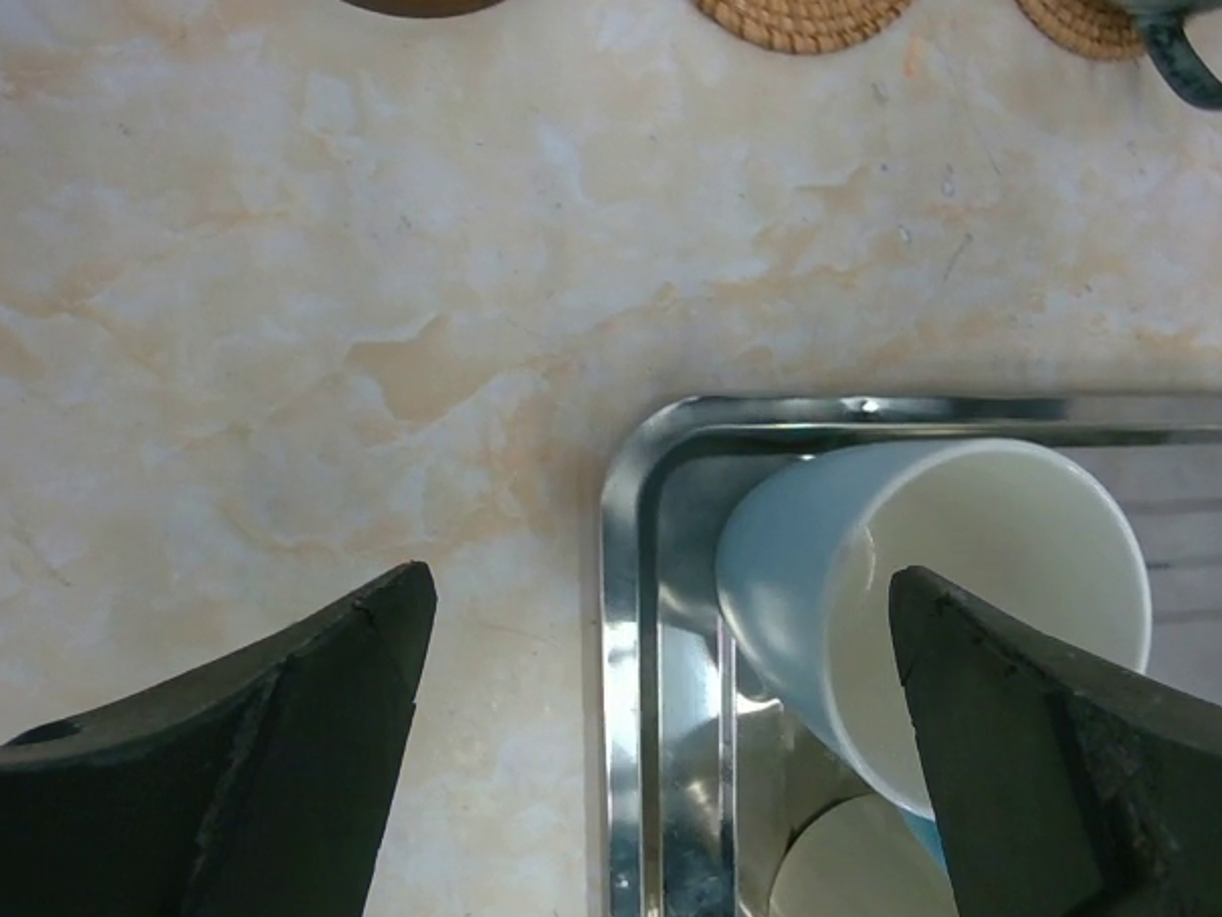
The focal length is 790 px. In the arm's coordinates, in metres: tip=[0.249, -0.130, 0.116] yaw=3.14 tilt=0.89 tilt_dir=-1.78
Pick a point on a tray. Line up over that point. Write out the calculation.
Tray: pixel (716, 776)
Where the gripper would land: (587, 544)
Gap right in the image ≈ 0.043 m
Gap up in the image ≈ -0.080 m
Image right, in the arm's axes = (cos(yaw), sin(yaw)) = (cos(3.14), sin(3.14)) = (-1.000, 0.002)
Image up, in the arm's axes = (-sin(yaw), cos(yaw)) = (-0.002, -1.000)
Move = gap right × image right + gap up × image up = 0.043 × (-1.000, 0.002) + (-0.080) × (-0.002, -1.000) = (-0.043, 0.080) m
Target = tip + move = (0.249, -0.130) + (-0.043, 0.080) = (0.206, -0.050) m
Length of the move = √((-0.043)² + 0.080²) = 0.091 m
Lined up before the move (within 0.02 m)? 0.091 ≥ 0.02, so no
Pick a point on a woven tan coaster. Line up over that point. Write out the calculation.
Woven tan coaster: pixel (1083, 31)
Where the gripper would land: (587, 544)
Gap right in the image ≈ 0.174 m
Gap up in the image ≈ 0.177 m
Image right, in the arm's axes = (cos(yaw), sin(yaw)) = (cos(3.14), sin(3.14)) = (-1.000, 0.002)
Image up, in the arm's axes = (-sin(yaw), cos(yaw)) = (-0.002, -1.000)
Move = gap right × image right + gap up × image up = 0.174 × (-1.000, 0.002) + 0.177 × (-0.002, -1.000) = (-0.174, -0.177) m
Target = tip + move = (0.249, -0.130) + (-0.174, -0.177) = (0.075, -0.307) m
Length of the move = √((-0.174)² + (-0.177)²) = 0.248 m
Lined up before the move (within 0.02 m)? 0.248 ≥ 0.02, so no
